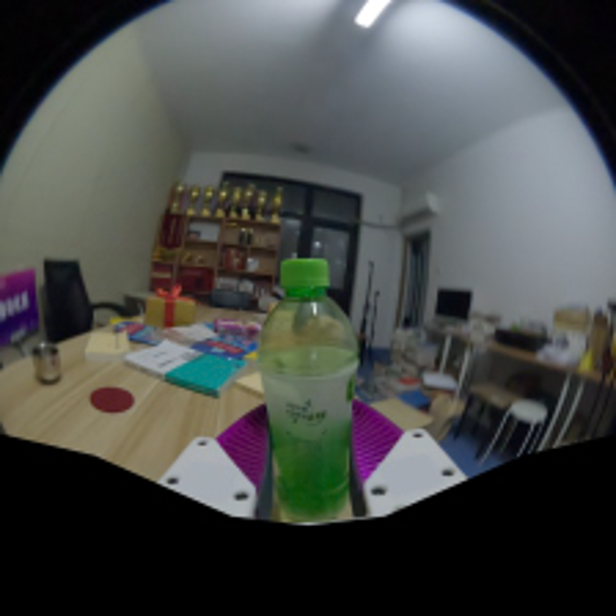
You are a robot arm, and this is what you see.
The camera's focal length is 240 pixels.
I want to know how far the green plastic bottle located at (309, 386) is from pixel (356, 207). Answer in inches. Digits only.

161

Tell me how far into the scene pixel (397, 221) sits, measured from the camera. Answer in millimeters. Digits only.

3840

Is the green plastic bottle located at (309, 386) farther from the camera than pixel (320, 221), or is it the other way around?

pixel (320, 221)

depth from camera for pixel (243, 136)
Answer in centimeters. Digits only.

266

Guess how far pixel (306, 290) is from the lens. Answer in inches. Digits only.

4

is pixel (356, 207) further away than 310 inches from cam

No

